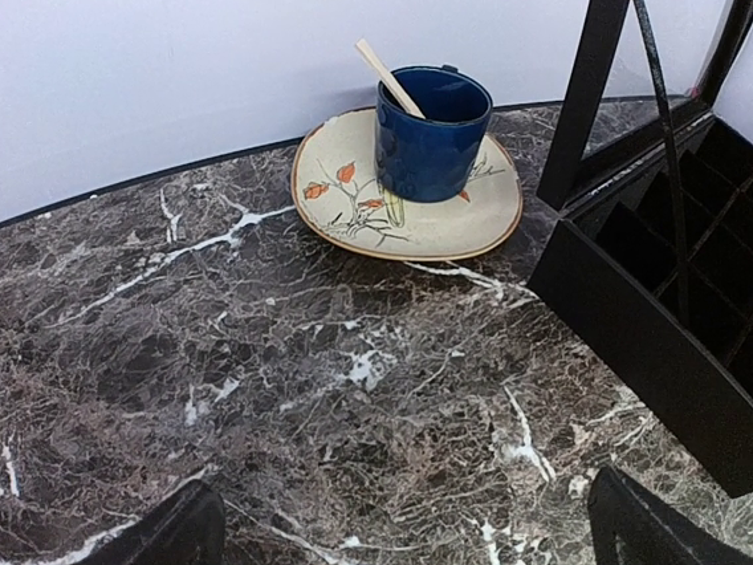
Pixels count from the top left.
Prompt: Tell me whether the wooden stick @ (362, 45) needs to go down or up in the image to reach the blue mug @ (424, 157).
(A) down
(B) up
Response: A

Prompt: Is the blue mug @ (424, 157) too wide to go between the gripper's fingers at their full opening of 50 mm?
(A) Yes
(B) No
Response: A

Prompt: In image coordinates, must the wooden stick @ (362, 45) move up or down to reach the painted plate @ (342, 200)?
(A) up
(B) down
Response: B

